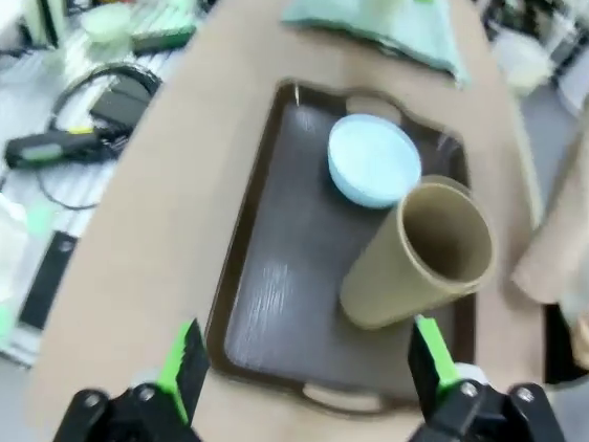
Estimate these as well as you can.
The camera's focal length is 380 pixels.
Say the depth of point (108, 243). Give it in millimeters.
About 372 millimeters
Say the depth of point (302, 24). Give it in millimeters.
About 612 millimeters
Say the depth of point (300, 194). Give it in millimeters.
About 444 millimeters
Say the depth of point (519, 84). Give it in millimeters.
About 2312 millimeters
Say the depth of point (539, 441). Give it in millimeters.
About 65 millimeters
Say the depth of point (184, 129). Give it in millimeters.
About 459 millimeters
